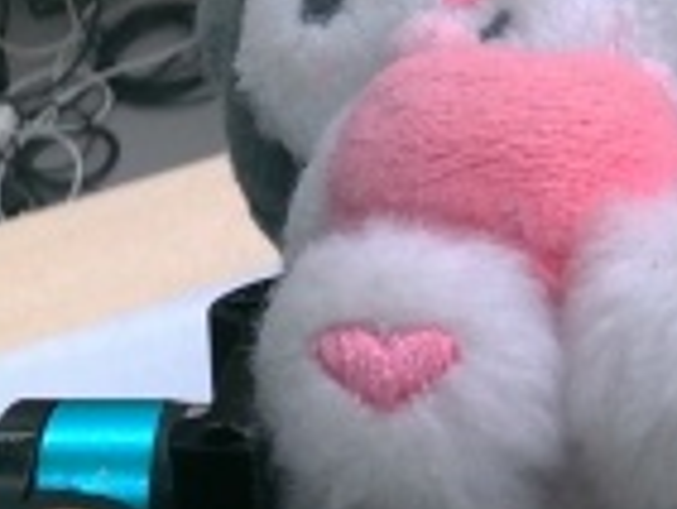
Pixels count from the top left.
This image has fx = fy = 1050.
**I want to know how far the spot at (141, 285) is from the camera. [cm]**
36.1

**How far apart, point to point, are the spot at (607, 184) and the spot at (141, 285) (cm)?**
29.6

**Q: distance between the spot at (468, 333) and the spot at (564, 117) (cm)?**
1.9

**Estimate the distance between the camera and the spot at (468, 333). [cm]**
7.4

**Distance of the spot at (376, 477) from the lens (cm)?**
7.3

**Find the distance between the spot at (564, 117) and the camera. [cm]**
8.1

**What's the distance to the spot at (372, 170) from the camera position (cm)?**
8.2

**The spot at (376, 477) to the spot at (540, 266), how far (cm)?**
2.0

